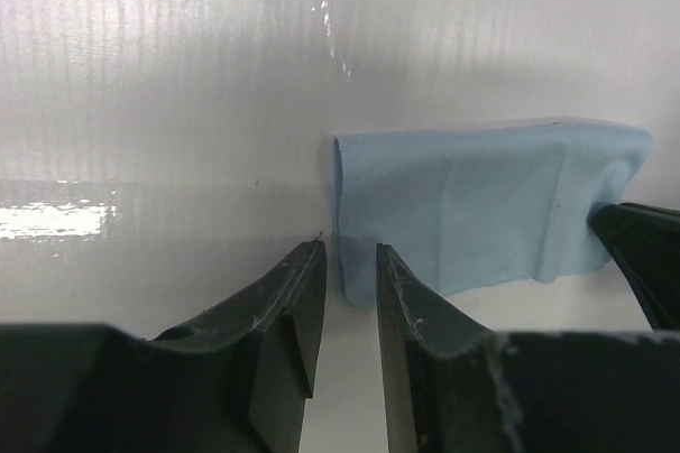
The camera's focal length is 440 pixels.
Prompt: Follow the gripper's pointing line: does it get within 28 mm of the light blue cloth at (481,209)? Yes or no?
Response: no

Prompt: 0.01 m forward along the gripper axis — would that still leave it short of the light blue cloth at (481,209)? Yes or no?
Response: yes

